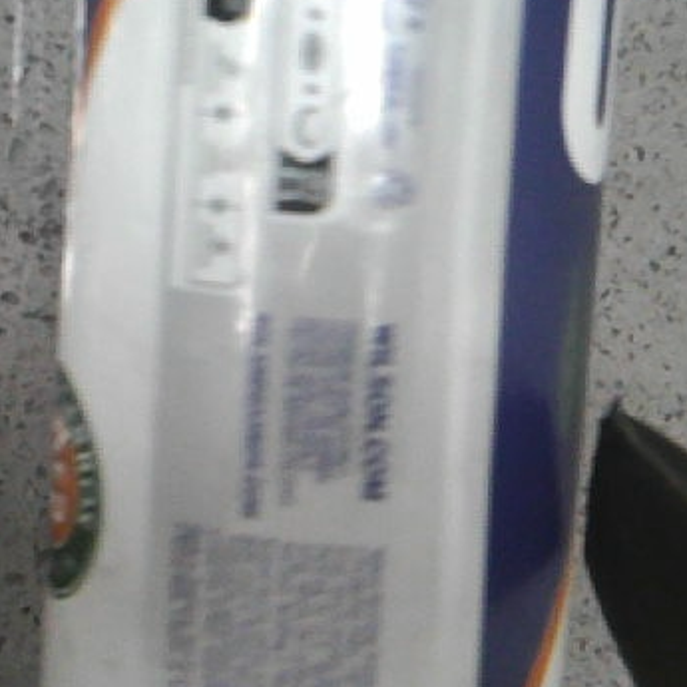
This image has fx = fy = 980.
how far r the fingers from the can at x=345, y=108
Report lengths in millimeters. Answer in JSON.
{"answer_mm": 56}
